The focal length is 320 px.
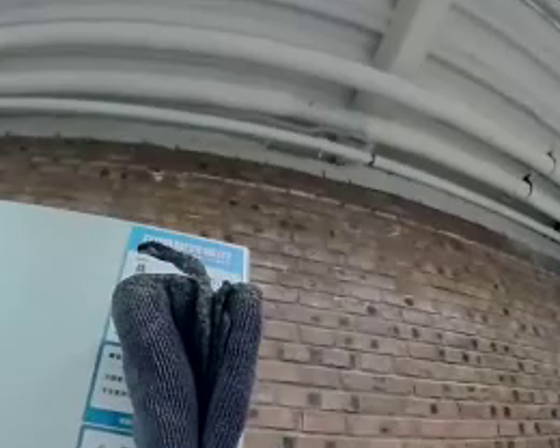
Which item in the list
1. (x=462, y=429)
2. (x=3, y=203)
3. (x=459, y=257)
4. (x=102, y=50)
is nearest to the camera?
(x=3, y=203)

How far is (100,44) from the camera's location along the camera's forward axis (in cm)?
93.8

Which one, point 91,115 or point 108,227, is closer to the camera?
point 108,227

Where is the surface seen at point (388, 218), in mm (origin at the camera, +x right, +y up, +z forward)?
(449, 31, 1409)

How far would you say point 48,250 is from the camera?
14.3 centimetres

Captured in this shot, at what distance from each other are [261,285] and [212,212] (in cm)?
31.5

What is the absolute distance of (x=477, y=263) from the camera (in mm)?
1441

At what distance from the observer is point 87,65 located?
1.075 m

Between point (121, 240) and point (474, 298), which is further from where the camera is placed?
point (474, 298)

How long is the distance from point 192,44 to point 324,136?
58.6cm

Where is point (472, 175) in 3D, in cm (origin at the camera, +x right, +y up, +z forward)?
(83.2, 23.5, 143.8)

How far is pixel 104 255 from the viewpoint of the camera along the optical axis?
0.155 meters

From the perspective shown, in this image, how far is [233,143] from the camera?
1.371 meters

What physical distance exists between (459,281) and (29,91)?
1.763 metres

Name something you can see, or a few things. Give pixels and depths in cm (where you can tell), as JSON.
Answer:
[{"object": "label", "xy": [128, 384]}, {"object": "folded cloth", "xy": [177, 369], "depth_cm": 9.3}]

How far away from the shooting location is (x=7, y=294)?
0.389 feet

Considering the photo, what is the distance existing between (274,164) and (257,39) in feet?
1.622

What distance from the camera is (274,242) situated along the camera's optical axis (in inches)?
42.52
